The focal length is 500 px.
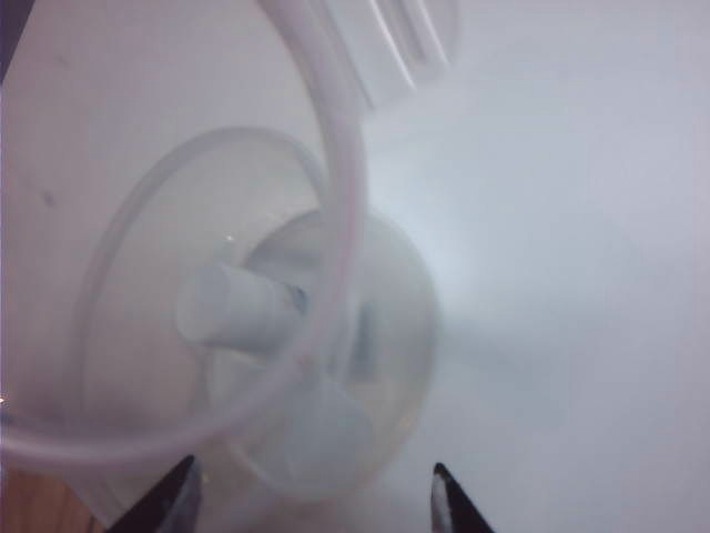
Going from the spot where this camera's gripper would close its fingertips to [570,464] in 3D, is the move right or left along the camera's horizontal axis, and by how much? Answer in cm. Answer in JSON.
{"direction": "right", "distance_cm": 7.8}

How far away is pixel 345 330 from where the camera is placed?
0.772 feet

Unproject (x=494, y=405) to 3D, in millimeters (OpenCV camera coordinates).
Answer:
(49, 52, 187)

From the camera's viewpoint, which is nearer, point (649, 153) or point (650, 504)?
point (650, 504)

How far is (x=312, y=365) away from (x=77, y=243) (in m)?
0.284

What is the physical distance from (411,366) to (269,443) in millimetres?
87

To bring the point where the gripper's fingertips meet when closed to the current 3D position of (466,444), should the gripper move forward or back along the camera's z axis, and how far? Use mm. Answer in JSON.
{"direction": "forward", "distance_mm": 94}

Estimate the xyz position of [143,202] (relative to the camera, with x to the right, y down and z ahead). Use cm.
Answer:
(-16.0, -4.6, 37.2)

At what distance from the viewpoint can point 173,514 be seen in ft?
0.282

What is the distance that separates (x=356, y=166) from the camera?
0.257 metres

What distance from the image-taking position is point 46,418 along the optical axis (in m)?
0.377

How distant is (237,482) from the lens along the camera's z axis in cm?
25.2

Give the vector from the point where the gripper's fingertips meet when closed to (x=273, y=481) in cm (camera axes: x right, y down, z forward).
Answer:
(-3.3, 6.5, 14.4)

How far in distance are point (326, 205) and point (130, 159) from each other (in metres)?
0.220

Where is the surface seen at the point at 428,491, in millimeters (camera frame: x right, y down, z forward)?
(26, 87, 194)

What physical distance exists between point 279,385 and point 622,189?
17.4 cm

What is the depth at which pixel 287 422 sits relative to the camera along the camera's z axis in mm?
243

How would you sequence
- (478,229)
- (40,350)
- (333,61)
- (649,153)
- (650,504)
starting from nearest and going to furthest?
(650,504) < (649,153) < (478,229) < (333,61) < (40,350)

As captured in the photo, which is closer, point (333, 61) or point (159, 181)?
point (333, 61)

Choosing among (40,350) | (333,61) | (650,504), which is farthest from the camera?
(40,350)

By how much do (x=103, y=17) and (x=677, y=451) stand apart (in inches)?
22.92

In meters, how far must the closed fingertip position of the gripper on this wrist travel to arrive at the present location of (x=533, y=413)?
0.109

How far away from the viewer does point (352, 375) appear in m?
0.228

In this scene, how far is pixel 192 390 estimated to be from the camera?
0.287 m

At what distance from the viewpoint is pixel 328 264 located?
250 millimetres

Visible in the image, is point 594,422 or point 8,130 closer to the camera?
point 594,422

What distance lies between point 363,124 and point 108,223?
0.244 meters
